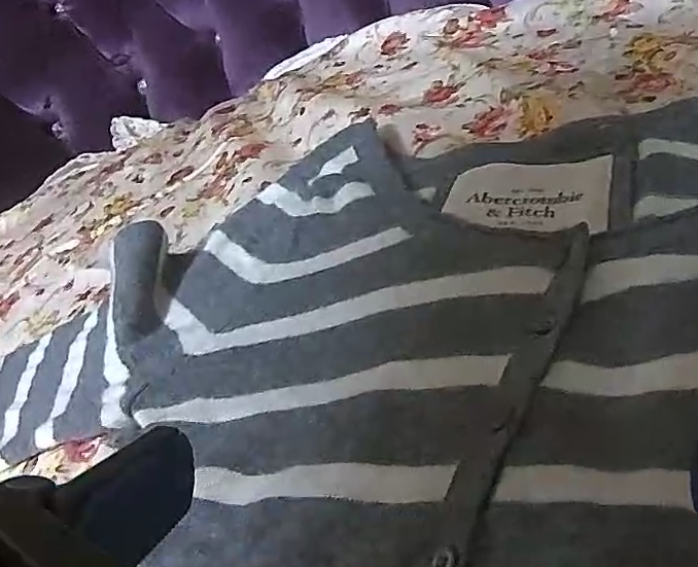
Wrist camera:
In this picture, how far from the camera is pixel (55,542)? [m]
About 0.077 m from the camera.

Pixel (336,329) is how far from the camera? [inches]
10.4 in.

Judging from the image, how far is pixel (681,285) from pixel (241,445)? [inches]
5.6 in

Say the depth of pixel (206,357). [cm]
The depth is 29.1 cm.

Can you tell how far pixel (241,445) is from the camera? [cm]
It's 23.9 cm away.

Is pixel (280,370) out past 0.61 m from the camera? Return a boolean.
false

